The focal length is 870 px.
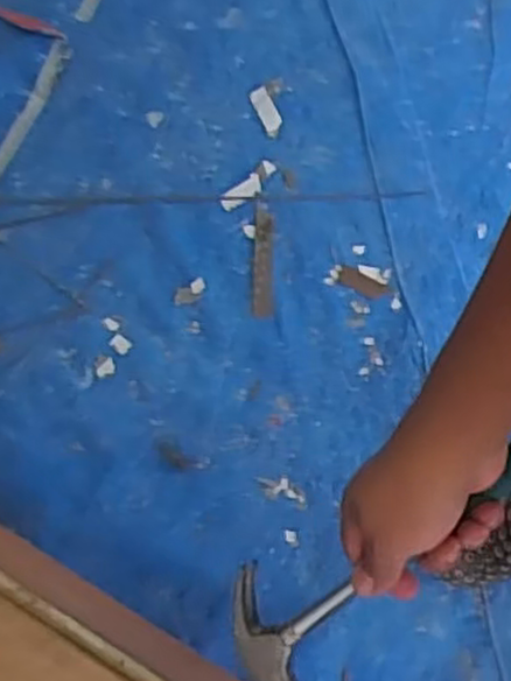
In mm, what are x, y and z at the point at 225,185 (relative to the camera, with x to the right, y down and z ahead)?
(-44, -234, 1322)

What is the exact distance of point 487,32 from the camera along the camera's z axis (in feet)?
4.340

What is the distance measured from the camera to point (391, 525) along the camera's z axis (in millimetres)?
472

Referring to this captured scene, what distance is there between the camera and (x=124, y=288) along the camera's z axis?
4.258 feet

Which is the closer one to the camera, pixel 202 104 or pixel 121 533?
pixel 121 533

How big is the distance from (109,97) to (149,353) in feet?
1.343

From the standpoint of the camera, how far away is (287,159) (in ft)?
4.335

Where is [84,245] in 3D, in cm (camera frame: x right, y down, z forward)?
(-25.2, -14.1, 131.6)

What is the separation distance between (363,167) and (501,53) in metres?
0.284

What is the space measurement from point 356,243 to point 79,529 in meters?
0.559

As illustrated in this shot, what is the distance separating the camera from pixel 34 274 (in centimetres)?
131.1

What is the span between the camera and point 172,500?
3.992 feet

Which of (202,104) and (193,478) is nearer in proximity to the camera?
(193,478)

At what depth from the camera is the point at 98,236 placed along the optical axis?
131.6 centimetres

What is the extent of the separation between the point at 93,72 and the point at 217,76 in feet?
0.638

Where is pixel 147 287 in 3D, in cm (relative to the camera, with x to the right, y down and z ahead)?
(-15.8, -7.8, 129.9)

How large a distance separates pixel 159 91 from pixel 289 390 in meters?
0.511

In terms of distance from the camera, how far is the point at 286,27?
1358mm

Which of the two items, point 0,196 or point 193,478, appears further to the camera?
point 0,196

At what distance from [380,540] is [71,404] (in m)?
0.850

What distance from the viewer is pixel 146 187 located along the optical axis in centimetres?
132.5
